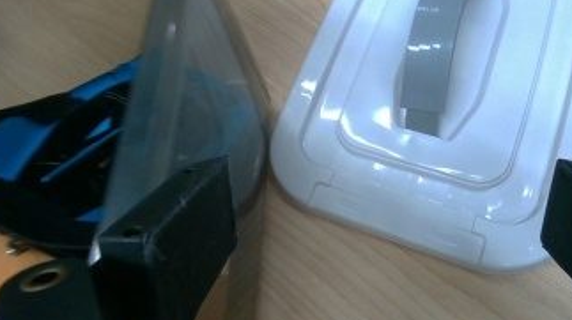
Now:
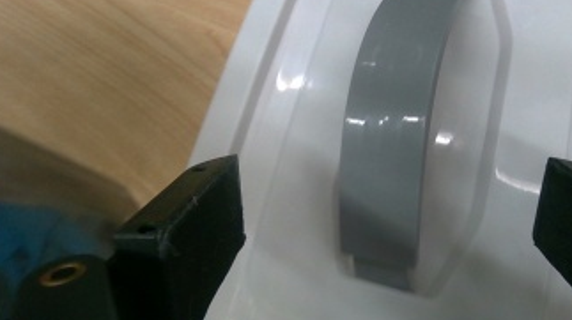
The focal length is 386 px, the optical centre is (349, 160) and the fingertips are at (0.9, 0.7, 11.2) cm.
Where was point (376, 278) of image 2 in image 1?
[418, 123]
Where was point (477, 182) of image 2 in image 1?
[477, 92]
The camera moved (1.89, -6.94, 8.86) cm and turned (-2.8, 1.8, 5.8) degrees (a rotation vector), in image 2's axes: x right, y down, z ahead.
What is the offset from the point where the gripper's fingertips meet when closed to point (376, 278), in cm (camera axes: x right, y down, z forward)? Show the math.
Same point in image 1: (418, 123)
Lens distortion: small
With the camera's turn undone = (418, 123) rotated by (2.8, -1.8, -5.8) degrees = (401, 98)
Parallax in y = 98 - 278 = -180 px
Pixels from centre = 98 - 160 = -62 px
Depth = (focal length * move down - pixels from centre * move ahead) / parallax = (386 * (-6.94) - (-62) * 8.86) / (-180) = (-2678.84 - (-549.32)) / (-180) = -2129.52 / (-180) = 11.8 cm
Right of the camera = (x - centre x) * depth / focal length = (376 - 349) * 11.8 / 386 = 0.8 cm
Down from the camera = (y - centre y) * depth / focal length = (278 - 160) * 11.8 / 386 = 3.6 cm
From the fingertips = (right, down, depth) - fingertips = (0.8, 3.6, 11.8) - (0.9, 0.7, 11.2) = (-0.1, 2.9, 0.6) cm
Between the fingers? no
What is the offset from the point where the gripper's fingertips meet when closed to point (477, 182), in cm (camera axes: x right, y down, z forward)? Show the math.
Same point in image 1: (477, 92)
Lens distortion: small
With the camera's turn undone = (477, 92) rotated by (2.8, -1.8, -5.8) degrees = (457, 61)
Parallax in y = 61 - 182 = -121 px
Pixels from centre = 61 - 160 = -99 px
Depth = (focal length * move down - pixels from centre * move ahead) / parallax = (386 * (-6.94) - (-99) * 8.86) / (-121) = (-2678.84 - (-877.14)) / (-121) = -1801.7 / (-121) = 14.9 cm
Right of the camera = (x - centre x) * depth / focal length = (477 - 349) * 14.9 / 386 = 4.9 cm
Down from the camera = (y - centre y) * depth / focal length = (182 - 160) * 14.9 / 386 = 0.8 cm
From the fingertips = (right, down, depth) - fingertips = (4.9, 0.8, 14.9) - (0.9, 0.7, 11.2) = (4.0, 0.1, 3.7) cm
Between the fingers? no
